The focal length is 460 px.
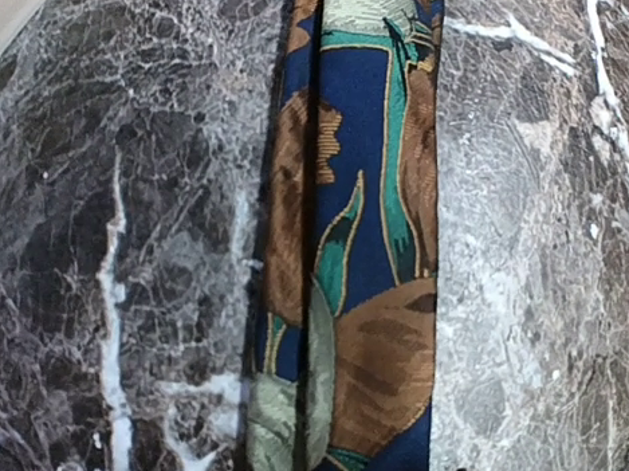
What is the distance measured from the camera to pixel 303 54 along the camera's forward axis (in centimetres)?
12.5

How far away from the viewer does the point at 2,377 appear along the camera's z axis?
99 mm

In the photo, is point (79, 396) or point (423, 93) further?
point (423, 93)

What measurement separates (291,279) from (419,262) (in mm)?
31

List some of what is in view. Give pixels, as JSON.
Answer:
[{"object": "tie", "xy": [353, 270]}]

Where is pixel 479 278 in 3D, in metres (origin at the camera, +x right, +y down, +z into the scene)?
(0.046, 0.012, 0.122)

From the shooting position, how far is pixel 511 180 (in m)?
0.129

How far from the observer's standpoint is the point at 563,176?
132 mm

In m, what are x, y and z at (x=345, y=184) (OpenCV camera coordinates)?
(0.008, -0.013, 0.113)

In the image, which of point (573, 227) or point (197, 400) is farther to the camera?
point (573, 227)

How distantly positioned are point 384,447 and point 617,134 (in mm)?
133

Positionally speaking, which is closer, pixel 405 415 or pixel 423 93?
pixel 405 415

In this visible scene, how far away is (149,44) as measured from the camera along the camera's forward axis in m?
0.121

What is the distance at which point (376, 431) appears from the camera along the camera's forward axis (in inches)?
3.97

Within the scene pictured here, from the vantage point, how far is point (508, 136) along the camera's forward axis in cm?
13.2

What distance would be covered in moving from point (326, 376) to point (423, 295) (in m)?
0.030

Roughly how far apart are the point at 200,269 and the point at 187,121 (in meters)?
0.040

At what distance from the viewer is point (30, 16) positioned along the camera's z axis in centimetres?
11.7
